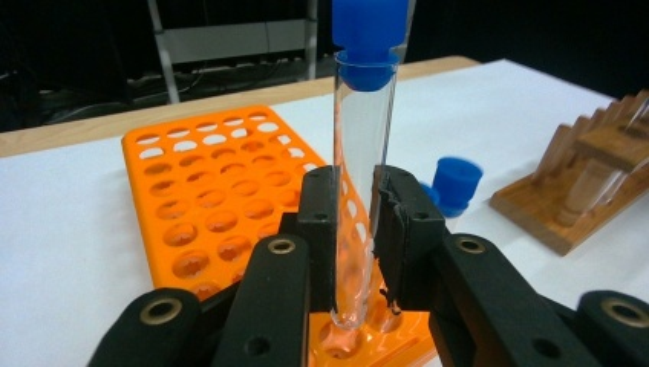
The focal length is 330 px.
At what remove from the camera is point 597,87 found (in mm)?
880

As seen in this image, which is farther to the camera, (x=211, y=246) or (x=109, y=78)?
(x=109, y=78)

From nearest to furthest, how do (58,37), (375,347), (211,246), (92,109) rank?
(375,347)
(211,246)
(58,37)
(92,109)

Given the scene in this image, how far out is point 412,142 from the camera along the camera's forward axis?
14.41 inches

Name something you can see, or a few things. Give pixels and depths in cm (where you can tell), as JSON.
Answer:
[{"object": "orange rack", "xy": [207, 190], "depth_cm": 21.0}, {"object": "upright clear test tube", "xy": [362, 130]}]

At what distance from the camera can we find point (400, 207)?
0.268 ft

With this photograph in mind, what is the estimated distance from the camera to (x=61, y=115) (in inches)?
61.71

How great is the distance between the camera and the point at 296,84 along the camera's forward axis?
0.522m

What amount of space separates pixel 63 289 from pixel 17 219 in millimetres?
88

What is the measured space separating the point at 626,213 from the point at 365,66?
351 mm

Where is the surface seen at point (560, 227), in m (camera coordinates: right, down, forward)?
(0.180, 0.033, 0.251)

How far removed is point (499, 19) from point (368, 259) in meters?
1.276

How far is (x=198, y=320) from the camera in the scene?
5.8cm

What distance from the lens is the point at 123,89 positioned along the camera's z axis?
144.0cm

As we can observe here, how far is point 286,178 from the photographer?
225 millimetres

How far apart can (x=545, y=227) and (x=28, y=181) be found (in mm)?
421

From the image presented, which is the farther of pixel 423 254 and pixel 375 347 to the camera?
pixel 375 347

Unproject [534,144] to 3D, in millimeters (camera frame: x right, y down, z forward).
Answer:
(242, -45, 381)
